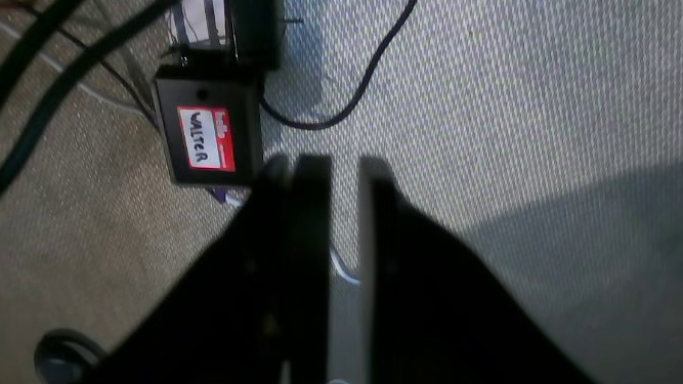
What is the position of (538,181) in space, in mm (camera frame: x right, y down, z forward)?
(242, -11, 698)

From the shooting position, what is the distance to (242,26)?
550 millimetres

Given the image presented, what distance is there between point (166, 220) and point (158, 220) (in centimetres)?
1.1

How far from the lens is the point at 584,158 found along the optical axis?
26.61 inches

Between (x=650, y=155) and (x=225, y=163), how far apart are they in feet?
1.62

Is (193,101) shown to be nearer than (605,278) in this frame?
Yes

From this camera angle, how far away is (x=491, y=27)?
58.3 centimetres

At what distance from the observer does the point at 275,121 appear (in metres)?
0.65

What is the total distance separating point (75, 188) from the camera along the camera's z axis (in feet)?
2.39

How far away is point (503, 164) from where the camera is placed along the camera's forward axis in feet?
2.24

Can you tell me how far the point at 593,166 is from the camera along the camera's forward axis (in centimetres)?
68.4

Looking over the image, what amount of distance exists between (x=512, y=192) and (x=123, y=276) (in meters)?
0.57

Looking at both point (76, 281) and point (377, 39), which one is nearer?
point (377, 39)

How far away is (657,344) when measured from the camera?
88.9cm

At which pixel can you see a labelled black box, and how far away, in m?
[208,140], 0.584 m

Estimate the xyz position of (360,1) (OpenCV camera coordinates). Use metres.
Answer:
(0.019, -0.186, 0.573)

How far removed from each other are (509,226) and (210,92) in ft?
1.38
